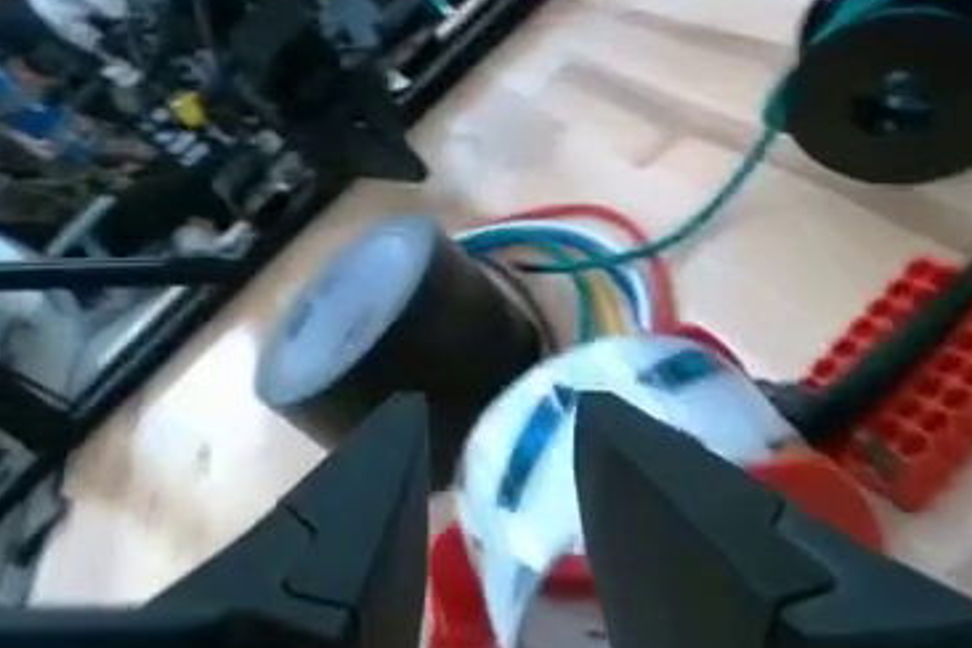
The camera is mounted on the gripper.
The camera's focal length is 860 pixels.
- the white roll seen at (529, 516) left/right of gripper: right
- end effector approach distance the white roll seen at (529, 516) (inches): 2
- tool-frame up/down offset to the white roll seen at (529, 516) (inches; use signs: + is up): -2
